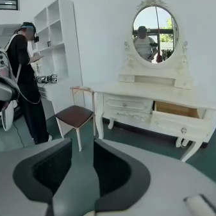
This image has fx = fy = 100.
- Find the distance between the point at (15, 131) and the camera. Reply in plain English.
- I'd estimate 124.8 centimeters.
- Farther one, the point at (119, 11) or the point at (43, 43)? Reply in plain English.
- It would be the point at (43, 43).
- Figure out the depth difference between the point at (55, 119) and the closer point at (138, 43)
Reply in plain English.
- The point at (55, 119) is 74.8 centimeters farther back.
